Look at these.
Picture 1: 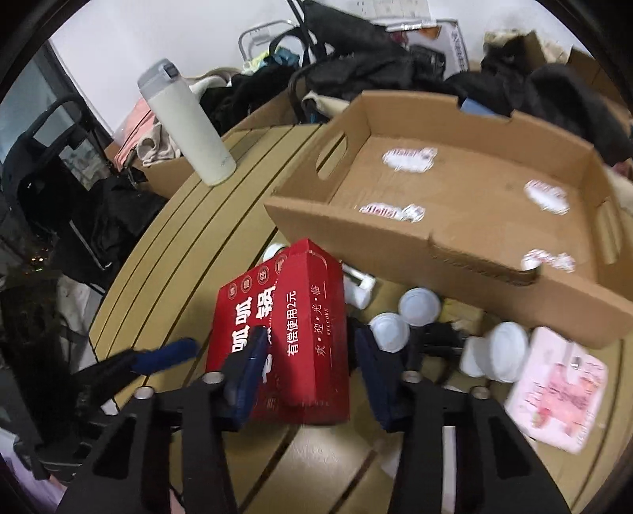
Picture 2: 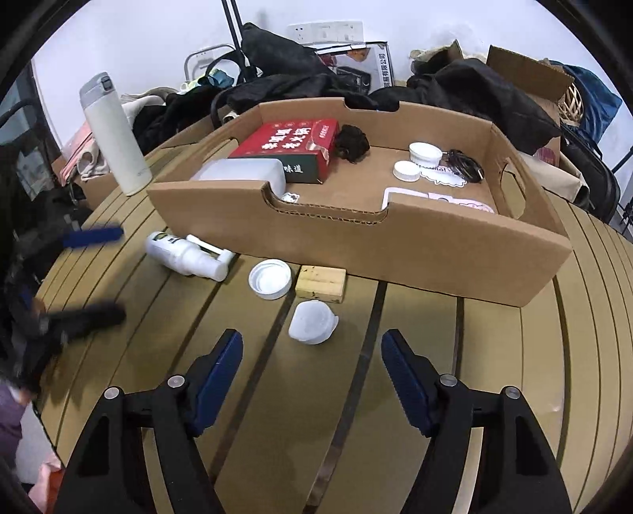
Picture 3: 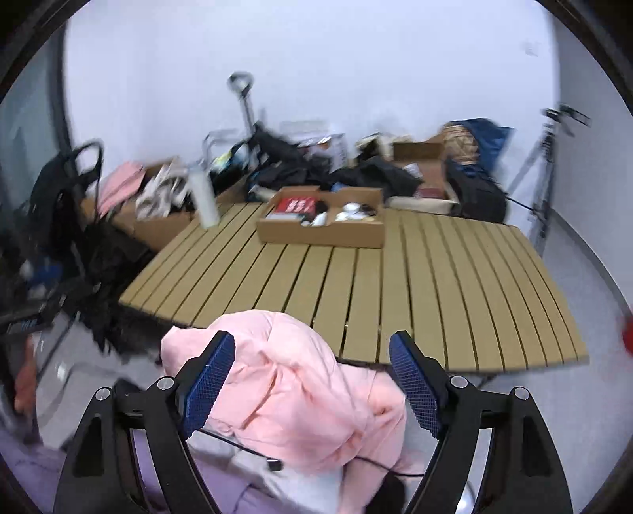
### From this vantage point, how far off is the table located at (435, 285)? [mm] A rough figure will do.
Looks like 459 millimeters.

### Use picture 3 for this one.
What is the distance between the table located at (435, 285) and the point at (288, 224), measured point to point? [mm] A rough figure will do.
I'd say 354 millimeters.

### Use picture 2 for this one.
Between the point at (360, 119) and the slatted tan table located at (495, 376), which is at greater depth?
The point at (360, 119) is farther.

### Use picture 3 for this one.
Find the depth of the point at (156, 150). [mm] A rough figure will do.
1246 millimeters.

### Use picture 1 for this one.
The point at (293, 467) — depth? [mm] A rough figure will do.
The camera is 130 millimeters from the point at (293, 467).

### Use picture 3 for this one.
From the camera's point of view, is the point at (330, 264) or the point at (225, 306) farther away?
Looks like the point at (330, 264).

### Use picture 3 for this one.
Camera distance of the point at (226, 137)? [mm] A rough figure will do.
About 1152 millimeters.

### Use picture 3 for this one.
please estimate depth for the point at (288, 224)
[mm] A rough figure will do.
Somewhere near 561 millimeters.

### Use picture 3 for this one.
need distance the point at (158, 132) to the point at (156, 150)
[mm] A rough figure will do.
Looks like 138 millimeters.

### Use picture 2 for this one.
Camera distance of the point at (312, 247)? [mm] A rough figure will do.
Somewhere near 154 millimeters.

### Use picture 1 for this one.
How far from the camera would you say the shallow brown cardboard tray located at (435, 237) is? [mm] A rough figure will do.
About 123 millimeters from the camera.

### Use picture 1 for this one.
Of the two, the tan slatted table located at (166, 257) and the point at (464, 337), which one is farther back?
The tan slatted table located at (166, 257) lies farther out.

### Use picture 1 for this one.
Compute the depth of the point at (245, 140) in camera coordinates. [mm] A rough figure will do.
It's 418 millimeters away.

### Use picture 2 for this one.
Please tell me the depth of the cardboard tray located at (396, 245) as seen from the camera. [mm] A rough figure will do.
The depth is 129 millimeters.

